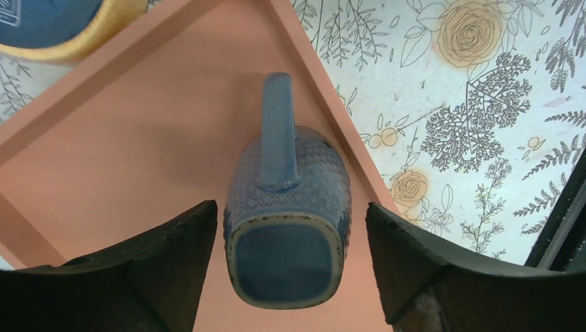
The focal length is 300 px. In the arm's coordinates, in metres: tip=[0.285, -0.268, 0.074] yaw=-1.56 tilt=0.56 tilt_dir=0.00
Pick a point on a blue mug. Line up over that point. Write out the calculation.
Blue mug: at (287, 211)
Spot straight below the gripper: (290, 206)
Gap right in the picture ~ -0.001 m
Gap up in the picture ~ 0.019 m
Picture right, in the arm's axes = (cos(yaw), sin(yaw)) = (cos(-1.56), sin(-1.56)) = (0.011, -1.000)
Picture up, in the arm's axes = (-sin(yaw), cos(yaw)) = (1.000, 0.011)
Move = gap right * picture right + gap up * picture up = -0.001 * (0.011, -1.000) + 0.019 * (1.000, 0.011) = (0.019, 0.001) m
New position = tip + move = (0.285, -0.268) + (0.019, 0.001) = (0.304, -0.267) m
Length of the move = sqrt(0.019**2 + 0.001**2) = 0.019 m
Lined up before the move (within 0.02 m)? 0.019 < 0.02, so yes
